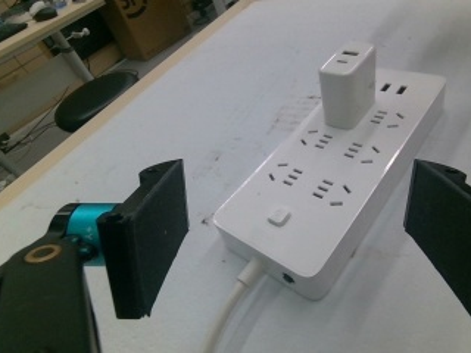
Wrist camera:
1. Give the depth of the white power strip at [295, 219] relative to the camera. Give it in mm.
That's 204 mm.
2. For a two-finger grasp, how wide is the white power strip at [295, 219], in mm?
Close to 88 mm.
